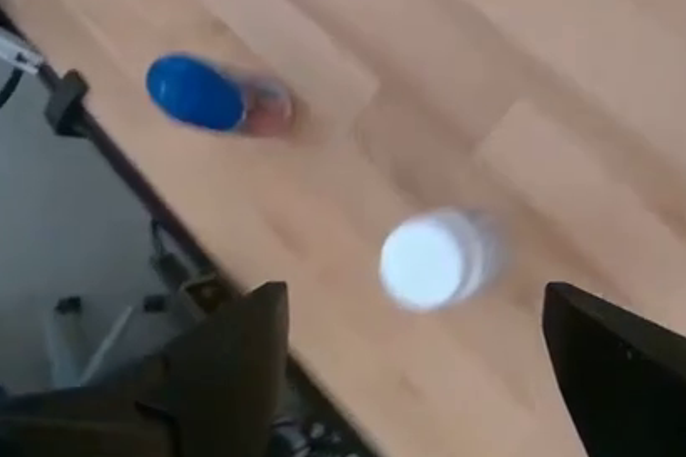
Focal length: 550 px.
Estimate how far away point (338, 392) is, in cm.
39.5
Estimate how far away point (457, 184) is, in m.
0.349
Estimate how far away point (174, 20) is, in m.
0.446
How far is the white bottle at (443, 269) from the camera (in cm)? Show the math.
True size ≈ 4.4 cm
Opposite edges: (424, 214), (454, 301)
Apparent size = √((454 − 424)² + (301 − 214)²) = 92 px
Distance = focal length × true size ÷ apparent size = 550 × 4.4 ÷ 92 = 26.3 cm
